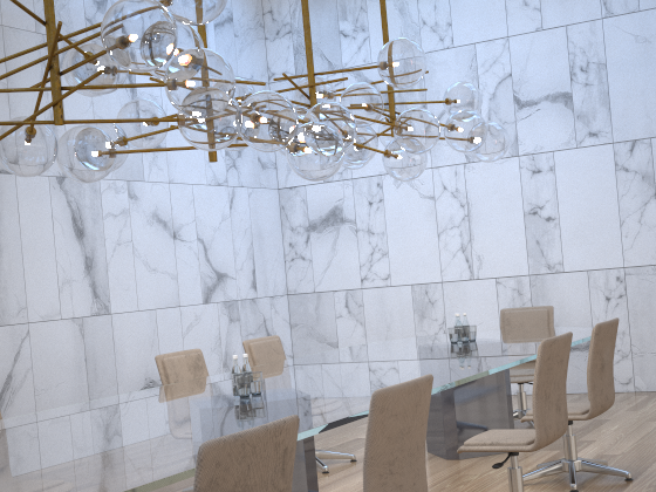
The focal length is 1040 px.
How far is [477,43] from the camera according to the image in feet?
36.1

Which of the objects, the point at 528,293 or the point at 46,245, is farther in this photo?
the point at 528,293

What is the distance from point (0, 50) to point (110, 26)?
5.40 metres

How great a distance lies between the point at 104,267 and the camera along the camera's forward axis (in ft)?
31.7

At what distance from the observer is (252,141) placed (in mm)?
4753

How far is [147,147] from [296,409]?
1914 millimetres

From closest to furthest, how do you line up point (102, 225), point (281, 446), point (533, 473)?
point (281, 446)
point (533, 473)
point (102, 225)

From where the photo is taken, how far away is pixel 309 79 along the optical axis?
6252mm

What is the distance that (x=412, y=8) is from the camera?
37.3 feet

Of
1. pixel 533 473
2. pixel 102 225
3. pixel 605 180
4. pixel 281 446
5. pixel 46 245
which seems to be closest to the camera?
pixel 281 446

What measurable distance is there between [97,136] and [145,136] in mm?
412

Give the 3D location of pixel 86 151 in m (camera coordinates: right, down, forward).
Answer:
(-1.15, -0.45, 5.02)

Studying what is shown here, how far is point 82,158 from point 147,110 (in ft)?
2.54

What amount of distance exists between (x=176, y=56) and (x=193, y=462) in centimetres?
166

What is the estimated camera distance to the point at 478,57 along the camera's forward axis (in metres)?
11.0

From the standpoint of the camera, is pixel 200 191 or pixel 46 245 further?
pixel 200 191

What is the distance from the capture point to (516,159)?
10801 mm

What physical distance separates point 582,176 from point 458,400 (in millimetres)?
3815

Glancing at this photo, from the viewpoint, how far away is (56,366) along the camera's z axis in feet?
29.7

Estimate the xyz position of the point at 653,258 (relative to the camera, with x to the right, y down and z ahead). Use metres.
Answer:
(3.21, 0.12, 10.10)

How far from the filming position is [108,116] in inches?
390

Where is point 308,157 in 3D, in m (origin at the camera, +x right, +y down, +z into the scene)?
(-0.09, -0.41, 4.88)
